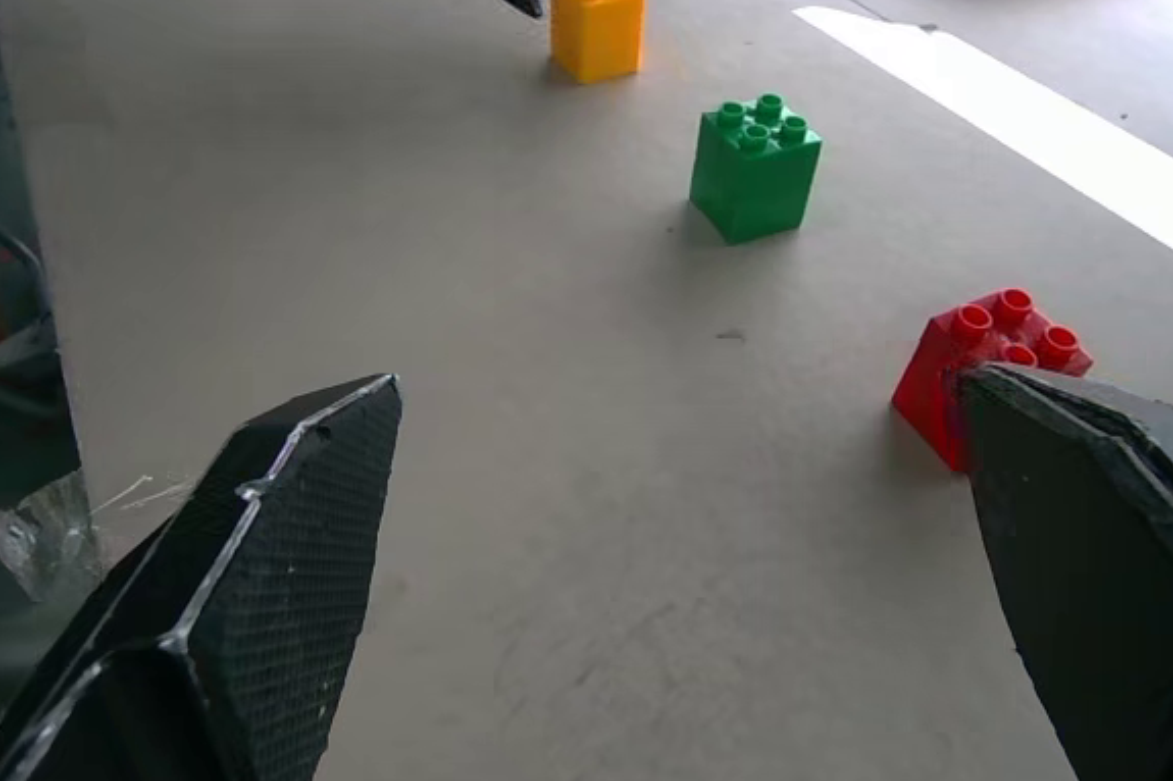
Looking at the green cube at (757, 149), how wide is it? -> That'd be about 4.0 centimetres.
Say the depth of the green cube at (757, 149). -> 26.4 centimetres, roughly.
